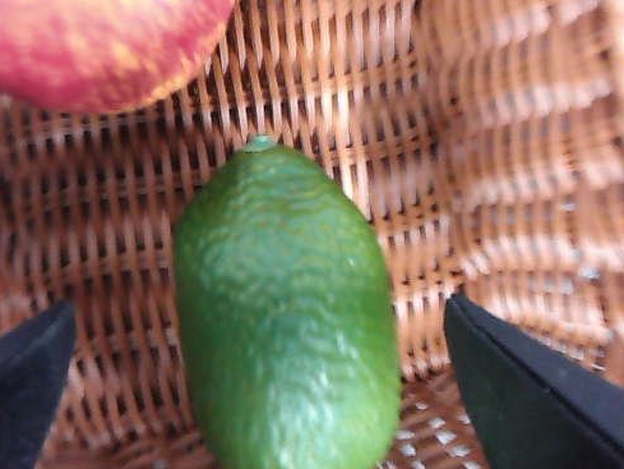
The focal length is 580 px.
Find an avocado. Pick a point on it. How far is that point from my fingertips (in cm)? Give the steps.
Where the fingertips would meet: pixel (266, 314), depth ≈ 12.3 cm
Avocado: pixel (285, 313), depth ≈ 11.8 cm
Ahead = object depth − fingertip depth = 11.8 − 12.3 = -0.5 cm
Right of the fingertips ≈ 0.4 cm
Down from the fingertips ≈ -0.1 cm
Total distance = √(ahead² + right² + down²) = √((-0.5)² + 0.4² + (-0.1)²) = 0.6 cm
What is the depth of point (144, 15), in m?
0.111
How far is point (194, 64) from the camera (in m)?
0.131
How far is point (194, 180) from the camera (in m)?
0.174
